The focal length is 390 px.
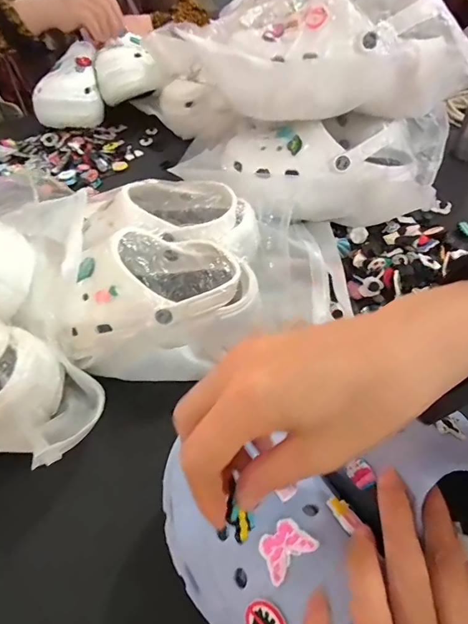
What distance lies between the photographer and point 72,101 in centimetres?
64.8

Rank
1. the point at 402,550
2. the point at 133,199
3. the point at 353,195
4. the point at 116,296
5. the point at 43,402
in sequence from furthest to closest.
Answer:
the point at 353,195
the point at 133,199
the point at 116,296
the point at 43,402
the point at 402,550

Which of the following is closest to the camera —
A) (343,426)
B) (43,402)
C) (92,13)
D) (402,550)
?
(343,426)

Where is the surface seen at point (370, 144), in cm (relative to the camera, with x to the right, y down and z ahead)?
(15.9, -19.4, 45.8)

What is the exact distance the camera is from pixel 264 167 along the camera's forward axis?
0.495 m

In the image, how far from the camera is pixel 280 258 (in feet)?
1.408

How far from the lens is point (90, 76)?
669 millimetres

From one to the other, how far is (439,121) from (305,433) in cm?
49.6

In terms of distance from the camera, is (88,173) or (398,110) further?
(88,173)

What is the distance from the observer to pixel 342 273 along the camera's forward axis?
442 millimetres

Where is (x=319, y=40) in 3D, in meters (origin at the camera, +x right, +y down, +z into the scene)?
(0.091, -0.290, 0.421)

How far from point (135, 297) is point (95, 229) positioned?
11.9 centimetres

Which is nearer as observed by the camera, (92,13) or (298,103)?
(298,103)

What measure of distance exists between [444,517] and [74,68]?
0.784 m

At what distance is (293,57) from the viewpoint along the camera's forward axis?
16.86 inches

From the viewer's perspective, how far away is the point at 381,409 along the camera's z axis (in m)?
0.157

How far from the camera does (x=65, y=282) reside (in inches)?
14.92

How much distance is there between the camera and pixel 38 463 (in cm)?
29.0

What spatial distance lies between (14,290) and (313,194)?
35.3cm

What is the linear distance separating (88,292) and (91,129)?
17.89 inches

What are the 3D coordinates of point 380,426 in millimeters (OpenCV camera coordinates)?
(59, 46, 157)

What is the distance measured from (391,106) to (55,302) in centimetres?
41.4

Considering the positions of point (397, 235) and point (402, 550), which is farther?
point (397, 235)
